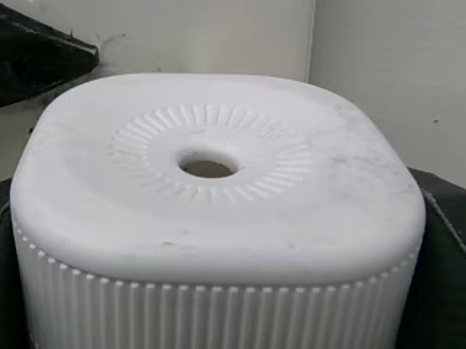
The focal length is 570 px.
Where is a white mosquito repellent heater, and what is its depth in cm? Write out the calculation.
Position in the image: (216, 215)
Endpoints: (20, 273), (413, 273)
Size in the image = 413 - 20 = 393 px
True size ≈ 4.9 cm
Depth = focal length · true size / size in the image = 570 · 4.9 / 393 = 7.1 cm
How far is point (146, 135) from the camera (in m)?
0.09
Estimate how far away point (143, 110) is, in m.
0.10
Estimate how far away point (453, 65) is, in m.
0.16
